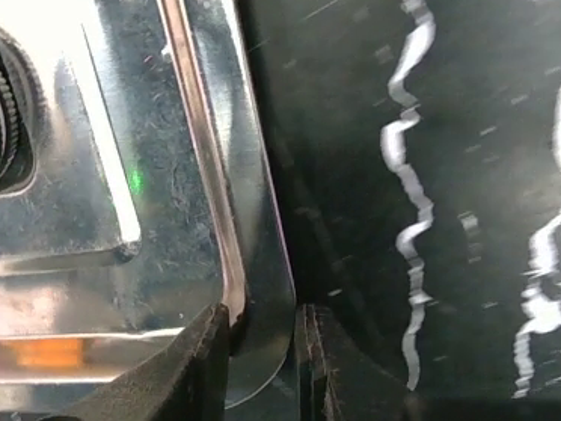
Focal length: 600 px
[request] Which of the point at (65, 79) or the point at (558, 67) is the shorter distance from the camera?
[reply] point at (558, 67)
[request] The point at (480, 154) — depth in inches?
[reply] 5.0
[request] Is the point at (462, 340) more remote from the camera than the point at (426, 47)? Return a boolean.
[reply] true
